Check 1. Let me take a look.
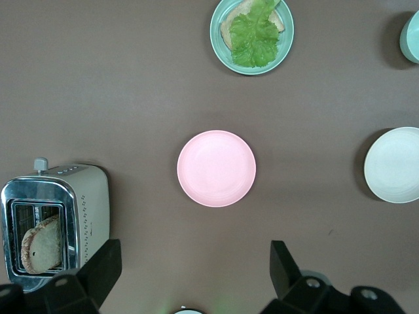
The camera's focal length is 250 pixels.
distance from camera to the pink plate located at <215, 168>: 0.664 metres
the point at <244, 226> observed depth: 0.691 metres
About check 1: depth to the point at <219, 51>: 0.612 metres
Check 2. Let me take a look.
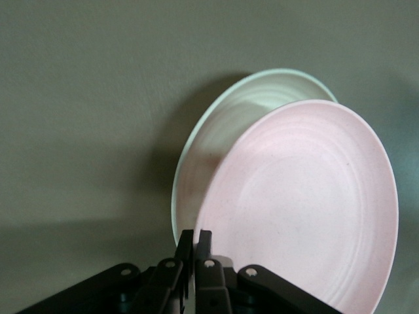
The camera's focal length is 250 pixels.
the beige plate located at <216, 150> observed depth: 0.193 metres
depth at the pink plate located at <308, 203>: 0.204 metres
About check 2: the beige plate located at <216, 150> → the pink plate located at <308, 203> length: 0.086 metres
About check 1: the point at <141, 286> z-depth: 0.718 metres
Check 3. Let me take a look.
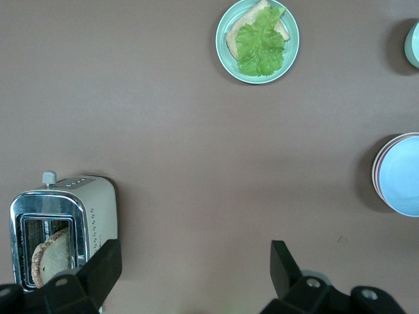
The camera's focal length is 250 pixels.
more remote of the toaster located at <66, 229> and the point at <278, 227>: The point at <278, 227>
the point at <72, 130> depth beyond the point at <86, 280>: 0.535 metres
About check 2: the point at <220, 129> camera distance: 0.191 metres
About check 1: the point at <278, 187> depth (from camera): 0.675 metres
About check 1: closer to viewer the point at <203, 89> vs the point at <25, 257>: The point at <25, 257>
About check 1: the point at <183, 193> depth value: 0.679 metres
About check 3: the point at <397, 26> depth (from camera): 0.616 metres
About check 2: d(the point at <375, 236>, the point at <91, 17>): 0.271 metres
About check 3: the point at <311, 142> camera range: 0.653 metres
